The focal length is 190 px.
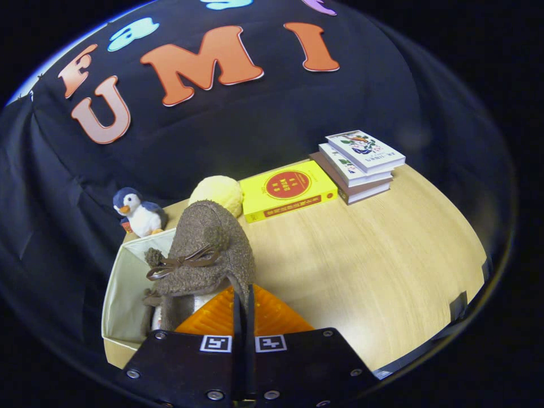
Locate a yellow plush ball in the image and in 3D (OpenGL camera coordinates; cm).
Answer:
(217, 192), at (-14.4, 3.4, -47.7)

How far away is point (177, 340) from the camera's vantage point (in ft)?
0.171

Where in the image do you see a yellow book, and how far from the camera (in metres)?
(288, 190), 0.536 metres

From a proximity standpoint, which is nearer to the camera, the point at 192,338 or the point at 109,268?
the point at 192,338

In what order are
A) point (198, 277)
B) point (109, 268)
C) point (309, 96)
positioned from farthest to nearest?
point (109, 268), point (309, 96), point (198, 277)

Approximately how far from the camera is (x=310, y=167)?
1.976 ft

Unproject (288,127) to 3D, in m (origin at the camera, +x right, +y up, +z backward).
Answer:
(0.071, 0.335, -0.661)

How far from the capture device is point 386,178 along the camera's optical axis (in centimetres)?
48.0

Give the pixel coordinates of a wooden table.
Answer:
(375,272)

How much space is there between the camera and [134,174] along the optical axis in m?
0.677

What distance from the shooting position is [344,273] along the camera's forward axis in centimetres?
34.2

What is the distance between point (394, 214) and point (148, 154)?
35.80 inches

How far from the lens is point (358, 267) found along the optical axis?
0.345m

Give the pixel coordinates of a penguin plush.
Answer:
(139, 212)

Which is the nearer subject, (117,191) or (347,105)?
(347,105)

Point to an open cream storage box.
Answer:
(123,283)

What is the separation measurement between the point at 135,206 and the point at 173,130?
355 millimetres

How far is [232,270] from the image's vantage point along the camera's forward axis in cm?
13.6

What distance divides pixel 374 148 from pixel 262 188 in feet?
1.309

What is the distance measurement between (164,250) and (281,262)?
263 millimetres

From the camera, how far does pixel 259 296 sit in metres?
0.117

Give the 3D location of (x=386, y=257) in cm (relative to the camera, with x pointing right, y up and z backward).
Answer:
(26.3, -13.1, -34.4)

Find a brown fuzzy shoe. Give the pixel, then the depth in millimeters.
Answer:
[211, 249], 144 millimeters
